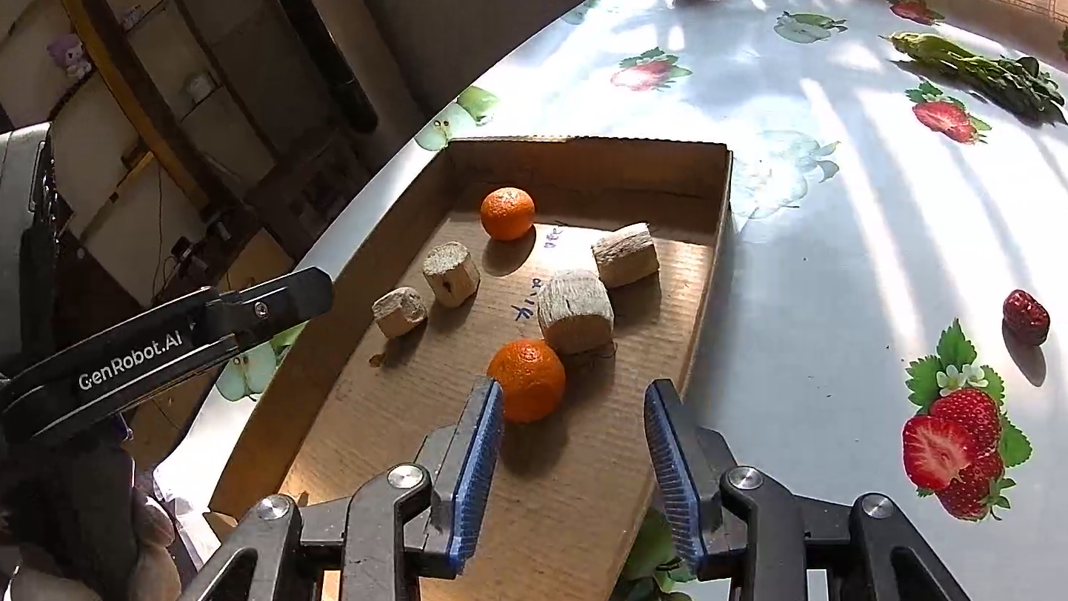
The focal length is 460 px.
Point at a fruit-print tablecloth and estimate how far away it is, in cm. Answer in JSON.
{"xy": [838, 218], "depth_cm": 22.4}
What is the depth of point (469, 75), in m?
1.766
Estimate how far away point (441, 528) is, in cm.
6.8
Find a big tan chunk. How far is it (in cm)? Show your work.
Pixel: (577, 310)
Edges: (564, 271), (585, 353)
Apparent size = √((585 − 564)² + (353 − 271)²) = 85 px
Actual size ≈ 3.9 cm
Distance = focal length × actual size / apparent size = 460 × 3.9 / 85 = 21.1 cm
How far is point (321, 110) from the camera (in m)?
1.646
